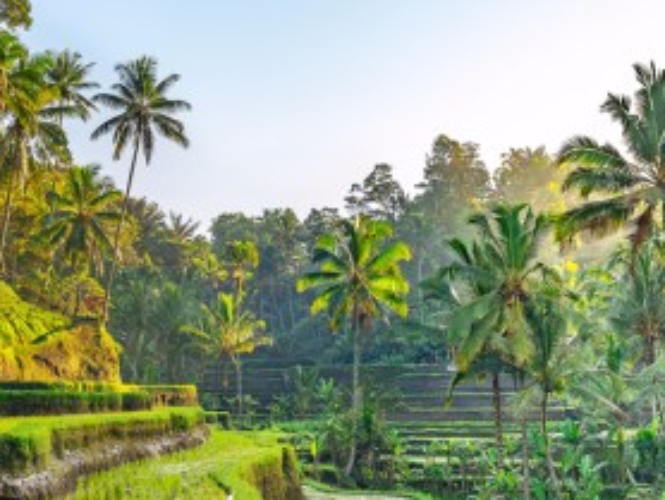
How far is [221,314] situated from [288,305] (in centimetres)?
2937

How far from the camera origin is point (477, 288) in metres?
23.1

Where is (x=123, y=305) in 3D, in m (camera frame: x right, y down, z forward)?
(-12.57, 3.35, 47.53)

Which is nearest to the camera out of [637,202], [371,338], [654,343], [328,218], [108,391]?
[637,202]

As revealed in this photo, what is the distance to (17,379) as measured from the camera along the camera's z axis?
24.5 metres

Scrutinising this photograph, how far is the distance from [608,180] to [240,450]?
1125 cm

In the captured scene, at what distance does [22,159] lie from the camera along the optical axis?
28.8 m

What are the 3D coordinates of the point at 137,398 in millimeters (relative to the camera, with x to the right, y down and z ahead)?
(-6377, 4860, 25751)

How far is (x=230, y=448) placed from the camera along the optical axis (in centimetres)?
2176

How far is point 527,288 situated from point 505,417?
16802mm

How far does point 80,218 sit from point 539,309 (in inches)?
925

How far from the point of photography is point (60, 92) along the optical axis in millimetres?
33641

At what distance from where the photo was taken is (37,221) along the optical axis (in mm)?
36958

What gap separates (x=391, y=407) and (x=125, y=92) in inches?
805

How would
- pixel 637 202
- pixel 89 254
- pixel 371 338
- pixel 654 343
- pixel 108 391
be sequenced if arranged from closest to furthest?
pixel 637 202 → pixel 108 391 → pixel 654 343 → pixel 89 254 → pixel 371 338

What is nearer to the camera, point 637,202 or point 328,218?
point 637,202

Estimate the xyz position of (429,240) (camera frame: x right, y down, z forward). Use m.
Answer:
(9.01, -0.74, 77.75)

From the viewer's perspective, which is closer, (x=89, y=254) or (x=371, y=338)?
(x=89, y=254)

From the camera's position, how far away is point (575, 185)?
20.7m

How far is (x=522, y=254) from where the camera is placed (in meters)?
22.3

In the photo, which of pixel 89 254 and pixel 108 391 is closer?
pixel 108 391

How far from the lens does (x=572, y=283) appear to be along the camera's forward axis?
4089cm

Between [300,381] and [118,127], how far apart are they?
18.7 metres
